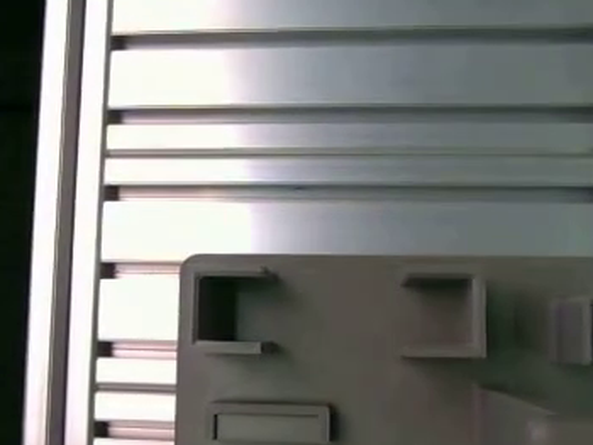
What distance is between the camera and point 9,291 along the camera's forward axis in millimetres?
1199

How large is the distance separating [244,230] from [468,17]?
152 millimetres

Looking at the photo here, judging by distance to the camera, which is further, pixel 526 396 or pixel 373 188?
pixel 373 188

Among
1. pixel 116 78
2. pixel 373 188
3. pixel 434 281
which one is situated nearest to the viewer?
pixel 434 281

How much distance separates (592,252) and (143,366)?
0.732 feet

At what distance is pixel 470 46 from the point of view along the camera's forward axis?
33.7cm

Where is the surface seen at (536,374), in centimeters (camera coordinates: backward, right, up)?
(-30.2, 11.1, -7.0)

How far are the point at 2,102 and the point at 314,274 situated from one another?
3.692 ft

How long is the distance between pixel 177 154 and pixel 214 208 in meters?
0.034

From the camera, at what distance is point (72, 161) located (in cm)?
35.4

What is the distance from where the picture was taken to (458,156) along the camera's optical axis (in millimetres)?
329

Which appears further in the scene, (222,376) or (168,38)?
(168,38)

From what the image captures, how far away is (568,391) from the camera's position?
0.981 feet

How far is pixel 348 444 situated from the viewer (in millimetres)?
304

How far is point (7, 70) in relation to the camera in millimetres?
1280

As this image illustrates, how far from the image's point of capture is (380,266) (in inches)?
12.46

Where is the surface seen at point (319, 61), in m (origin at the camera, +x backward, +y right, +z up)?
(-0.344, 0.012, 0.080)

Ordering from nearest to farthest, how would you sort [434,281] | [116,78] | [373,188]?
[434,281], [373,188], [116,78]

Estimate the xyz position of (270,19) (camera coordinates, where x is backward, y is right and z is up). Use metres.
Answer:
(-0.350, -0.013, 0.102)

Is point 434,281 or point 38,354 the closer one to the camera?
point 434,281

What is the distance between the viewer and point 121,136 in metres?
0.348

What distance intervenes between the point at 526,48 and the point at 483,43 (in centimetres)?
2.1

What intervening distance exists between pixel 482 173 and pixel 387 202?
0.156 feet
